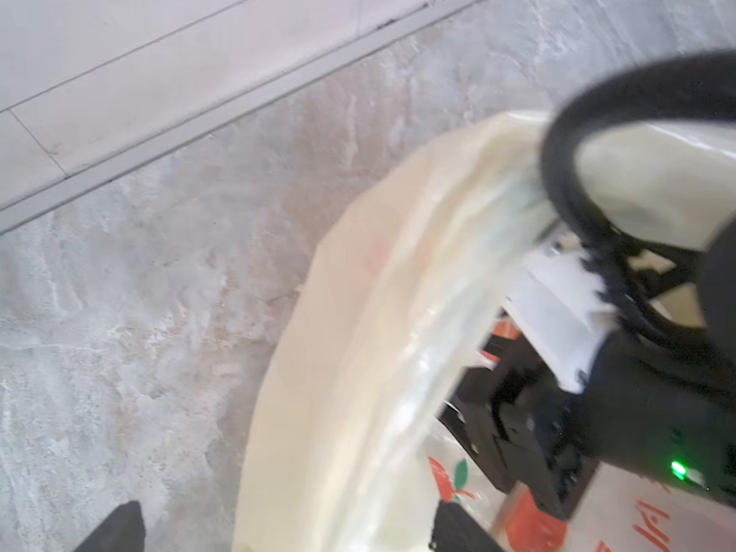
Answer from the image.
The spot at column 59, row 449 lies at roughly 27.3 centimetres from the camera.
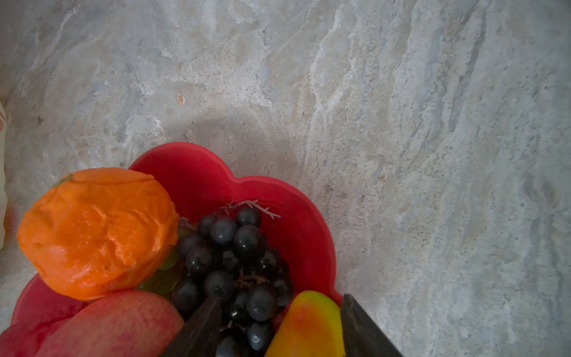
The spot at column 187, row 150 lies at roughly 13.8 centimetres from the camera.
